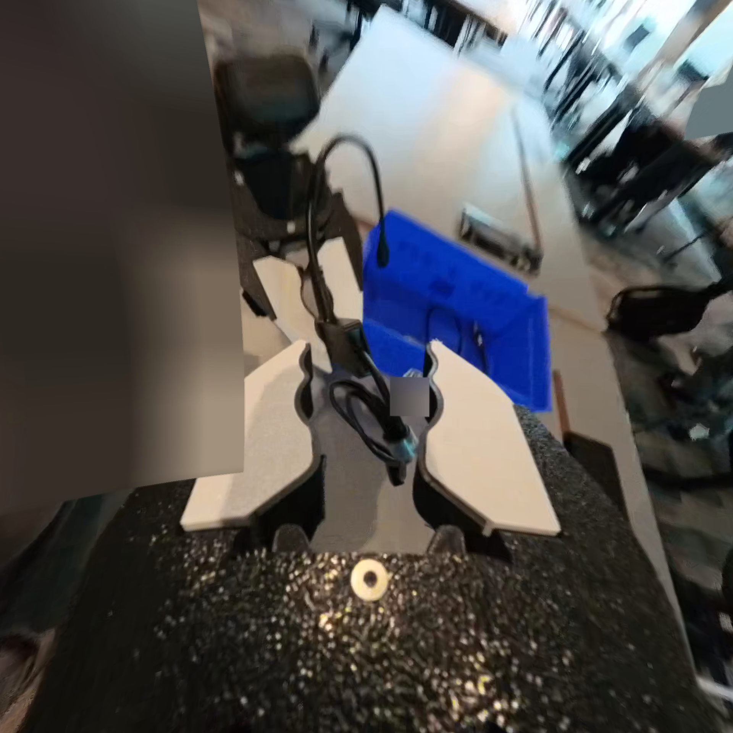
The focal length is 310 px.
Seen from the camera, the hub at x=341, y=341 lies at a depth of 0.167 meters.
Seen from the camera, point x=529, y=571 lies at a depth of 0.054 meters.
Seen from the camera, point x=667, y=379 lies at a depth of 1.996 meters.
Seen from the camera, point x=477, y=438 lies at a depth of 0.081 meters.
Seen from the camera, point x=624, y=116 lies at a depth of 2.906 meters.
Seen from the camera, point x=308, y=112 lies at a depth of 0.138 meters.
